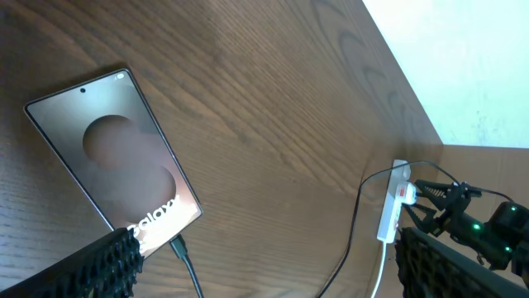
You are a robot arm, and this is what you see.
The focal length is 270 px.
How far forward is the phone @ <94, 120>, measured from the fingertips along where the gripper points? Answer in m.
Looks like 0.129 m.
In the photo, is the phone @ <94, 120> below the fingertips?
No.
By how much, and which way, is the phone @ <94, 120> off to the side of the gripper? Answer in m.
Around 0.136 m left.
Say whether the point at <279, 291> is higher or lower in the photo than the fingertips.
The point at <279, 291> is lower in the photo.
